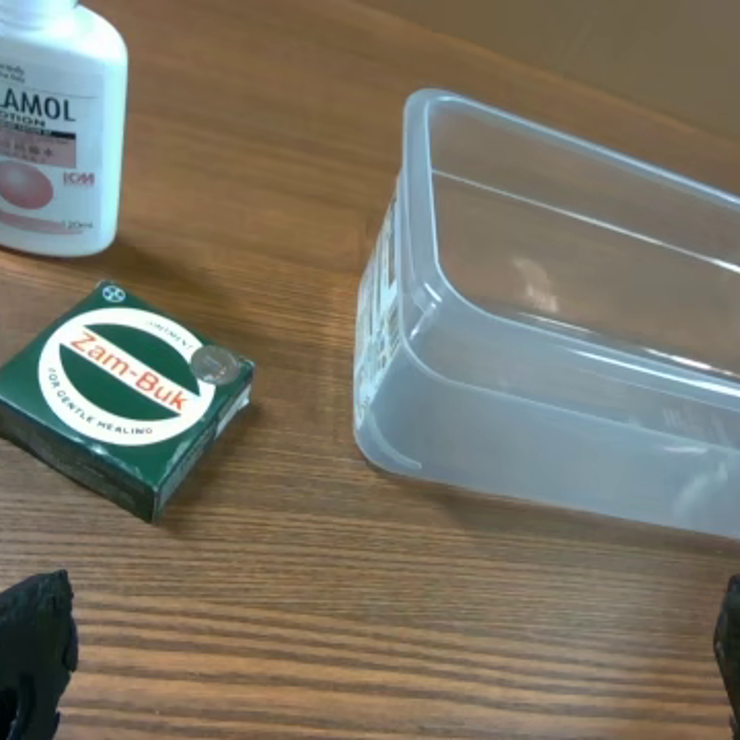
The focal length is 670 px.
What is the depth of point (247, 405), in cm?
26.3
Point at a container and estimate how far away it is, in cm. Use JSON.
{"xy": [597, 305], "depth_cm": 36.0}
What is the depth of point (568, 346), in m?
0.20
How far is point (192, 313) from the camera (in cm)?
28.2
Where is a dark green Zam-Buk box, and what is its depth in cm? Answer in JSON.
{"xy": [118, 397], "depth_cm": 21.6}
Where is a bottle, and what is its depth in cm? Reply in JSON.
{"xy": [25, 58], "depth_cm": 20.7}
